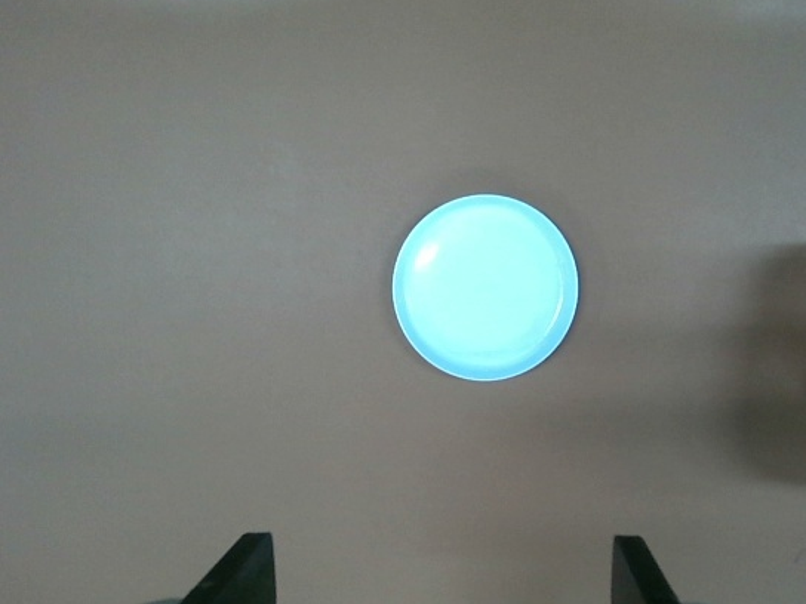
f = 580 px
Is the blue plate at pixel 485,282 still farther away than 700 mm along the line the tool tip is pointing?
no

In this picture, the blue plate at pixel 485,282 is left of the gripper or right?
right

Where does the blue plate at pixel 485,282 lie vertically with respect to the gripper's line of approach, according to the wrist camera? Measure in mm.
up: 95 mm

